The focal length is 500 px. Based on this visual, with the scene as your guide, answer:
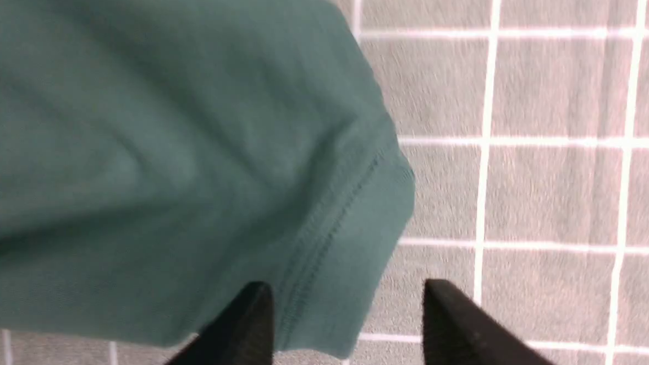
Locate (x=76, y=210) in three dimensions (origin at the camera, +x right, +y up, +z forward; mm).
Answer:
(-103, -11, 209)

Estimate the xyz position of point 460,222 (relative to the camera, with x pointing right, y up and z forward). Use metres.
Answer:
(0.063, -0.019, 0.231)

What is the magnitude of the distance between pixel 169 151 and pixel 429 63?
0.12 metres

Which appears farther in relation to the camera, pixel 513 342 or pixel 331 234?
pixel 331 234

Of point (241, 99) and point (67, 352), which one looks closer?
point (241, 99)

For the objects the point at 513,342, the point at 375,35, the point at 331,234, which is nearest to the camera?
the point at 513,342

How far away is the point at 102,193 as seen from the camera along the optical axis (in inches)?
8.04

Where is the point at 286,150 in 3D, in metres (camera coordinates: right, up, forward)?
(-0.015, 0.013, 0.199)

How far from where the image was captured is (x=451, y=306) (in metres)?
0.10

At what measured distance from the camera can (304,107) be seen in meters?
0.20

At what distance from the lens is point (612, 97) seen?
0.711 ft

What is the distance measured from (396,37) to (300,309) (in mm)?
125

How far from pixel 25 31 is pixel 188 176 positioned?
87 mm

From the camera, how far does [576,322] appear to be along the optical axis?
23.1 cm

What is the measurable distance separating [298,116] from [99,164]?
82mm

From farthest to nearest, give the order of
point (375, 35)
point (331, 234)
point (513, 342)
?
point (375, 35), point (331, 234), point (513, 342)

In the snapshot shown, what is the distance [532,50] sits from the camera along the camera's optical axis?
21.8cm

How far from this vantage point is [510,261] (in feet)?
0.76

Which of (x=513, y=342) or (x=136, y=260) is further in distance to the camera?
(x=136, y=260)

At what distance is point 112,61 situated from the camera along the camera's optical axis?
0.20 m

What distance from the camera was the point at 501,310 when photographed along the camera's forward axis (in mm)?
233

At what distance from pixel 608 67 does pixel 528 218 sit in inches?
2.88

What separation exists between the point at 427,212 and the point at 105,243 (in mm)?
141
